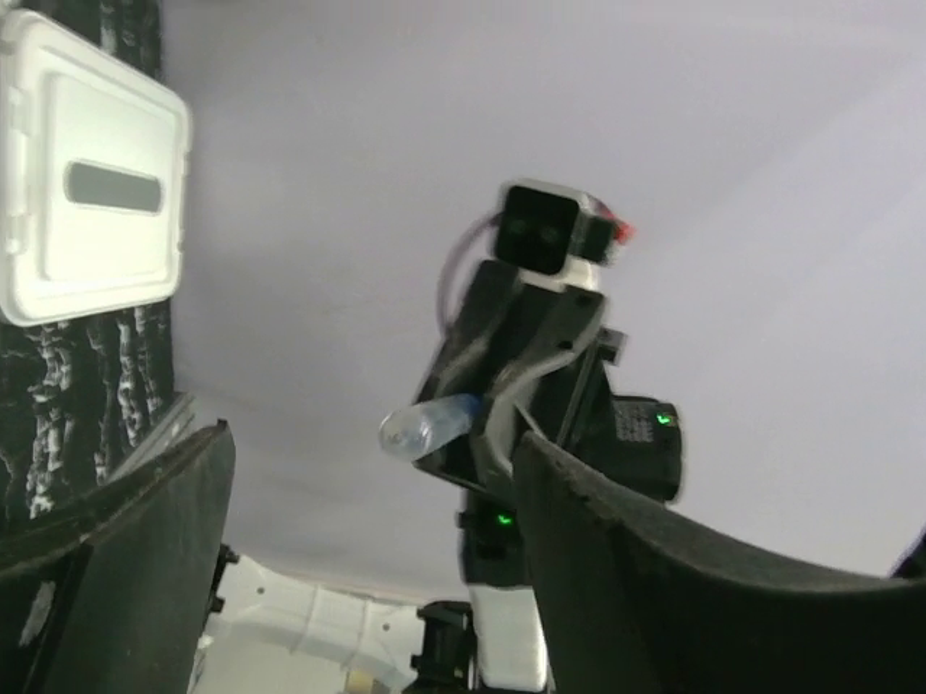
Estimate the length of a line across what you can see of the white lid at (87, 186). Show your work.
Physical span ~ 21.4 cm
Endpoints: (85, 314), (91, 45)
Apparent span = sqrt((91 - 85)**2 + (314 - 45)**2) = 269 px
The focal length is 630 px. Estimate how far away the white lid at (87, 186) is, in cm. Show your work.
Distance from the camera = focal length * physical span / apparent span = 630 * 21.4 / 269 = 50.1 cm
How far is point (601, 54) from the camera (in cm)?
60.8
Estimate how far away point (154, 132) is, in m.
0.598
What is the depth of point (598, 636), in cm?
8.2
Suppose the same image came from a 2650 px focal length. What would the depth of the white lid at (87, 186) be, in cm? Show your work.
Distance from the camera = focal length * physical span / apparent span = 2650 * 21.4 / 269 = 210.8 cm
